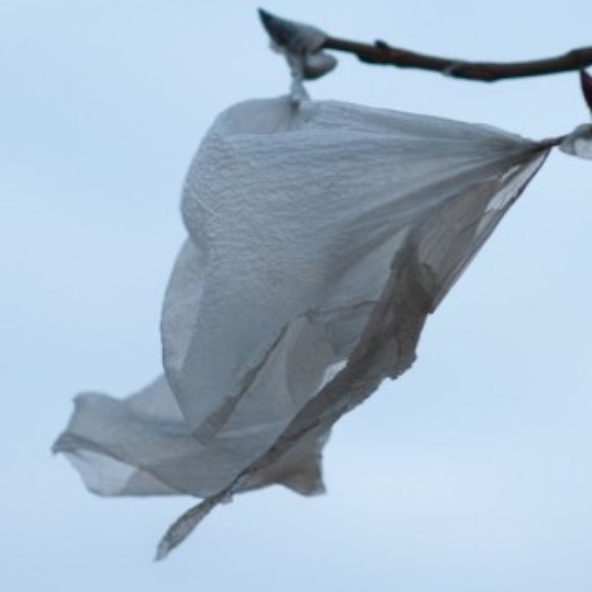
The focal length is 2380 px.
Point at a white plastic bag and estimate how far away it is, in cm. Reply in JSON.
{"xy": [296, 294], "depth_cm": 97.1}
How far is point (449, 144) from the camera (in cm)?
97.2
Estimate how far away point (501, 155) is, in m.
0.963
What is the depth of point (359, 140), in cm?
98.9
